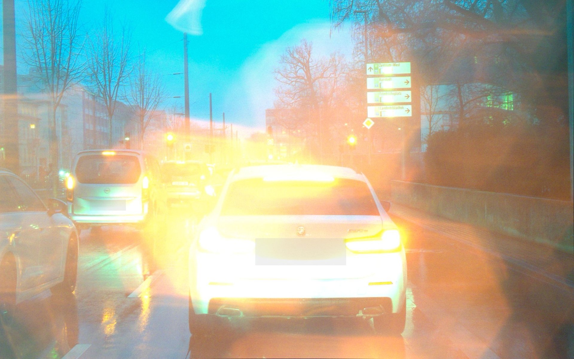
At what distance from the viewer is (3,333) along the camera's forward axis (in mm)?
8110

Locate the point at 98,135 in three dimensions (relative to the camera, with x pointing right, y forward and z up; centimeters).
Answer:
(-373, 2049, 81)

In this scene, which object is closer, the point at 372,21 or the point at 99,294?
the point at 99,294

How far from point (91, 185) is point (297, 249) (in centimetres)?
1323

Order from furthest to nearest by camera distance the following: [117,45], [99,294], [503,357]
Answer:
[117,45] → [99,294] → [503,357]

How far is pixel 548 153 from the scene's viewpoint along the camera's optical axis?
76.7 ft

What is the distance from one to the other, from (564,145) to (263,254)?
49.2 ft

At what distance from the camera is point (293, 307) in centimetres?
780

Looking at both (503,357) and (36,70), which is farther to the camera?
(36,70)

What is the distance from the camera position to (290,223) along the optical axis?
791cm

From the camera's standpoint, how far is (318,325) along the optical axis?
779 cm

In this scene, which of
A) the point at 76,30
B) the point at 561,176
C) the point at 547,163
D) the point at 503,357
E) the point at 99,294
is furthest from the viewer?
the point at 76,30

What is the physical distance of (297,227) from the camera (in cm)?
786

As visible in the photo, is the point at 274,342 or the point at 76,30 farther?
the point at 76,30

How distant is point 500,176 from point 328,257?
18742 millimetres

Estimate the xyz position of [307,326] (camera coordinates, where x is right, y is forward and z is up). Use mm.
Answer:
(171, 7757, -1131)

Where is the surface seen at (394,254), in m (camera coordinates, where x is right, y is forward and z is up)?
(0.84, 7.88, -0.60)

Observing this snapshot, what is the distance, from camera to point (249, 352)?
25.4 feet

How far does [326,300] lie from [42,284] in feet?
10.8

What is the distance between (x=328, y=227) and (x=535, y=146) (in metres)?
16.8

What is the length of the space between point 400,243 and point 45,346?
290cm

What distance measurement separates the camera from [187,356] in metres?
7.78

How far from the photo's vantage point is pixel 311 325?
25.6ft
